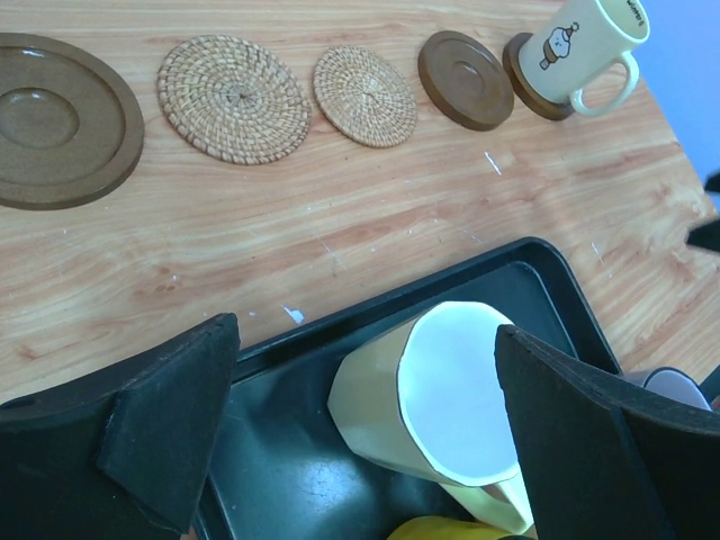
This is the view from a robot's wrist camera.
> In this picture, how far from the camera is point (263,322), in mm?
279 mm
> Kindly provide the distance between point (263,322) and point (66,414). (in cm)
21.5 cm
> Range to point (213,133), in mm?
297 mm
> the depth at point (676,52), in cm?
63.0 cm
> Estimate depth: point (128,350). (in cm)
24.1 cm
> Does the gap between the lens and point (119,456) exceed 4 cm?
yes
